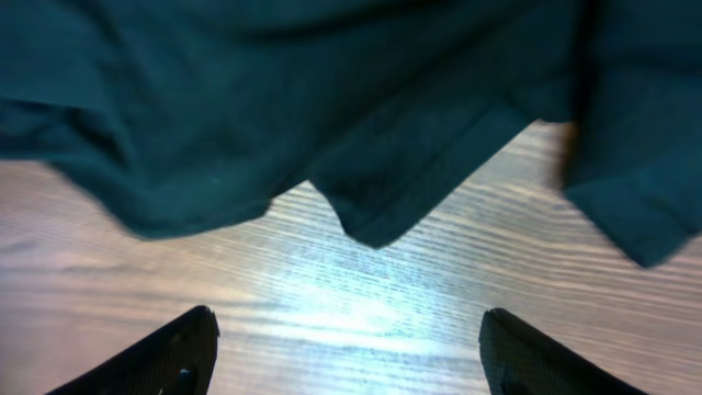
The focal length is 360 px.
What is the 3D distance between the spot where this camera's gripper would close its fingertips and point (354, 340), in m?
0.135

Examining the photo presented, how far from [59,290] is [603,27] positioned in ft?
1.201

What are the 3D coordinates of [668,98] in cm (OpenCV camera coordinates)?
(13.3, -4.1, 14.6)

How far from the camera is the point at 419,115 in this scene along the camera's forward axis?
170 millimetres

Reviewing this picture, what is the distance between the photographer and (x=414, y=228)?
0.190 metres

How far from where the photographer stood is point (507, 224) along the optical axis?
17.9cm

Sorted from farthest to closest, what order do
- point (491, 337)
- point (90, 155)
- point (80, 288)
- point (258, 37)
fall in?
point (80, 288)
point (90, 155)
point (258, 37)
point (491, 337)

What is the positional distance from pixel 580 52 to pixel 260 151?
6.19 inches

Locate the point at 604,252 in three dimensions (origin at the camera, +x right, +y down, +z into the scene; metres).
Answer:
(0.126, 0.028, 0.173)

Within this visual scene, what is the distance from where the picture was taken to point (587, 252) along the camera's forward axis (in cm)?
17.5

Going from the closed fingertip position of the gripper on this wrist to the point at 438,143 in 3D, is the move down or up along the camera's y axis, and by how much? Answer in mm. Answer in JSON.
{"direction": "up", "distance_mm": 60}

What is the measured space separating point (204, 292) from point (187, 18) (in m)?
0.163

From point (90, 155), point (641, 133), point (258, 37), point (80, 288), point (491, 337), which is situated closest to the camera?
point (491, 337)

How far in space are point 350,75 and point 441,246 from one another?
100mm

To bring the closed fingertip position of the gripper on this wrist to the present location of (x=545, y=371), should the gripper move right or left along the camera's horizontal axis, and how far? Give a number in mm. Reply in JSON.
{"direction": "right", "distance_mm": 37}

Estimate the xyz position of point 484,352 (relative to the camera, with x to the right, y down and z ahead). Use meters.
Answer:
(0.036, 0.041, 0.094)

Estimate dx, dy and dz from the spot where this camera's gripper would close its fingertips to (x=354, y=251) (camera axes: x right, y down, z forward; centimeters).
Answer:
(0.4, -0.4, 10.5)

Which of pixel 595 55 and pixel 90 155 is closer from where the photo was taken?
pixel 595 55

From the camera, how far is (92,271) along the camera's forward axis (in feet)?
0.813

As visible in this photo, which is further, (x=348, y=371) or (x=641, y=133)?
(x=348, y=371)

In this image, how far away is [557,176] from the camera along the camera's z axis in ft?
0.551

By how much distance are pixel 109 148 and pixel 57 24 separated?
0.071m

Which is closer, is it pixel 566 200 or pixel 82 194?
pixel 566 200

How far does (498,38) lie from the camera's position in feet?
0.512

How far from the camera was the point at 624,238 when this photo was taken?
0.547 feet

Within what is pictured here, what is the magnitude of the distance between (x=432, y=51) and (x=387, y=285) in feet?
0.411

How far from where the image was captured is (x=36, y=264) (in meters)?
0.258
